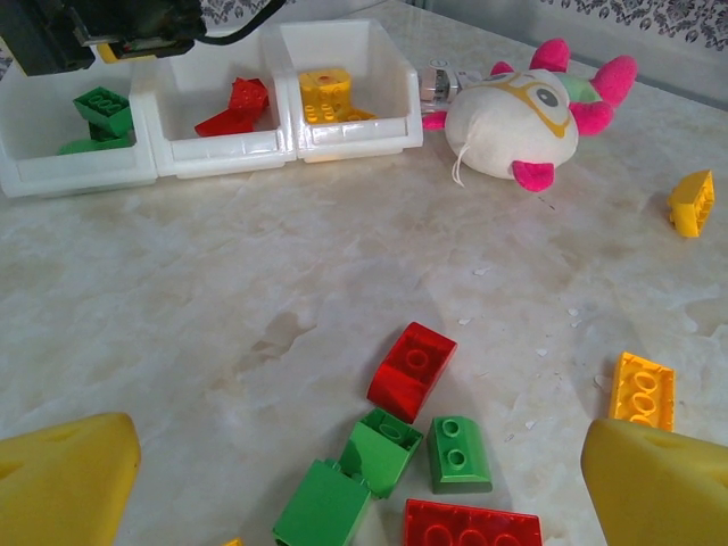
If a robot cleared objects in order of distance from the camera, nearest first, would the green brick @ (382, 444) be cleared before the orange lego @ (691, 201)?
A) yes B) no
A) yes

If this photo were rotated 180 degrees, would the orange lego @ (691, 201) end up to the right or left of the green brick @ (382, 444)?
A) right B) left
B) left

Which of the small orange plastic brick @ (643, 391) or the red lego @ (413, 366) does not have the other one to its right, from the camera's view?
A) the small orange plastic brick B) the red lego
A) the small orange plastic brick

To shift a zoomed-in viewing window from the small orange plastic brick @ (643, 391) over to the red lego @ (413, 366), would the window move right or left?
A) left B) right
A) left

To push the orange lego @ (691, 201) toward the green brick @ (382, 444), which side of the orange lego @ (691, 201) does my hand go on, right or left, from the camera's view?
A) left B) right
B) right

